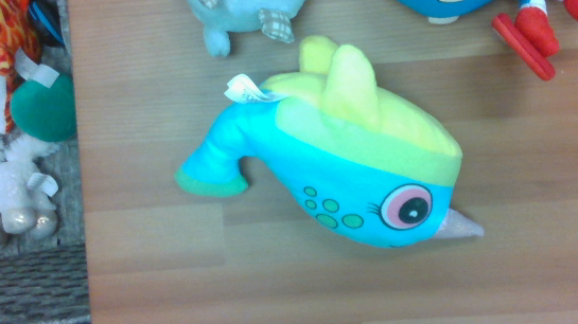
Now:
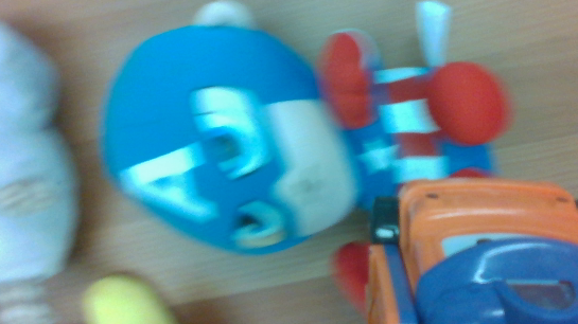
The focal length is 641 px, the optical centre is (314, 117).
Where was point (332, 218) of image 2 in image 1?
out of view
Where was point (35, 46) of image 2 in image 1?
out of view
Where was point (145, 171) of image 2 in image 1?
out of view
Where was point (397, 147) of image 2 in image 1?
out of view
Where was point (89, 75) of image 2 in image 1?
out of view
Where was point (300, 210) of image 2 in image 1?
out of view
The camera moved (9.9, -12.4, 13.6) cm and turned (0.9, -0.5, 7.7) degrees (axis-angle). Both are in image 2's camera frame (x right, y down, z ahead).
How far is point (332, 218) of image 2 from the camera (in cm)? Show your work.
Same point in image 1: out of view, so can't triangulate
Depth ≈ 23.6 cm
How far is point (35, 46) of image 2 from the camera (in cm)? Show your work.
Same point in image 1: out of view, so can't triangulate
Depth ≈ 29.3 cm
